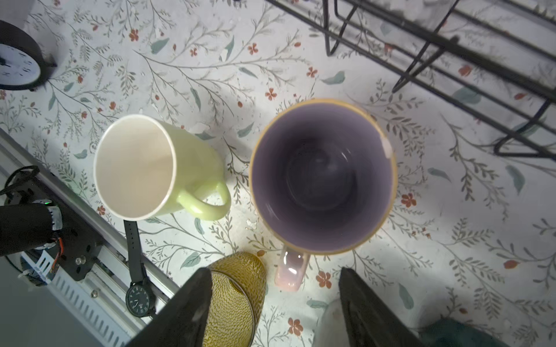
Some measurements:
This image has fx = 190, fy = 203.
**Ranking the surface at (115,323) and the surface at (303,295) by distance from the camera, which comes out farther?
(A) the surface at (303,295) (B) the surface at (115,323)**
B

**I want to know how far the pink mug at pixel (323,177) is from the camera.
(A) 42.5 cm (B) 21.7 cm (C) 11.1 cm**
B

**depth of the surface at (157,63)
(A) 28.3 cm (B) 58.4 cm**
A

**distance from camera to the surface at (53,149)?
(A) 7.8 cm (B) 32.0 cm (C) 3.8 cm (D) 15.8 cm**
B

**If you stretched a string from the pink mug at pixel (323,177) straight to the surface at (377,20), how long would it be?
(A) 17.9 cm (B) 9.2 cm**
A

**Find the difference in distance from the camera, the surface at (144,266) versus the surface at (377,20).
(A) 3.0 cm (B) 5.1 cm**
B

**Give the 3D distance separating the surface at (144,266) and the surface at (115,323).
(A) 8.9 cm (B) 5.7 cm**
A

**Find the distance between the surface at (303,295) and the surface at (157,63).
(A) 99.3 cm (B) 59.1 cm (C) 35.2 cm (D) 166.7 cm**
C

